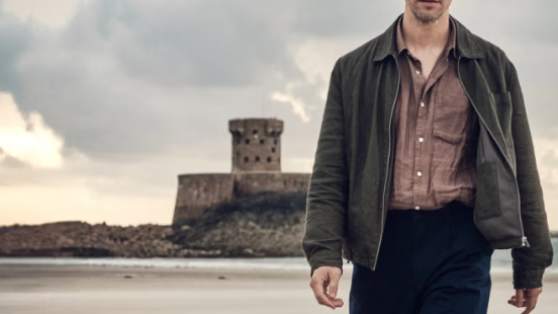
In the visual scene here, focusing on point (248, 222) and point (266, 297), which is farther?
point (248, 222)

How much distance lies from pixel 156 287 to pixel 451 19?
13848 mm

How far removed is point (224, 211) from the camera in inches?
2168

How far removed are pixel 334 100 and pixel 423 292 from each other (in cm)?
59

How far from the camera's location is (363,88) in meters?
3.09

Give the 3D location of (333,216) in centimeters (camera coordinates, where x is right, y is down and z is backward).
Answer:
(15, 16, -303)

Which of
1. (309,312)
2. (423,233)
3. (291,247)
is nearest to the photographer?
(423,233)

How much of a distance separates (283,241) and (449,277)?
158 feet

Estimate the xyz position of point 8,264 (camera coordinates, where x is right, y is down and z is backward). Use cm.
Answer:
(-802, 319, -3353)

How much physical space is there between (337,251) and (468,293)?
0.36 metres

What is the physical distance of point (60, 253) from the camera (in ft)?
175

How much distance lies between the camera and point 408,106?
3015mm

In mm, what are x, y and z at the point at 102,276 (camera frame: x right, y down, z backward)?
(-3402, 2291, -21779)

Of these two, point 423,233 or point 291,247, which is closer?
point 423,233

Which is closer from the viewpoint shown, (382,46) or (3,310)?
(382,46)

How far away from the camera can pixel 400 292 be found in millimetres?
2966

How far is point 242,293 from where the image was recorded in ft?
49.3

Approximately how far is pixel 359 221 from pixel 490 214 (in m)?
0.35

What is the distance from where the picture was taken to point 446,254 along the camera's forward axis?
9.57 feet

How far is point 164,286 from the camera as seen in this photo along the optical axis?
669 inches

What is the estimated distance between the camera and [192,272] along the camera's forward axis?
24565 mm

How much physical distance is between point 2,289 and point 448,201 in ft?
46.2

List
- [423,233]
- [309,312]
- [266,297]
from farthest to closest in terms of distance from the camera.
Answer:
[266,297]
[309,312]
[423,233]
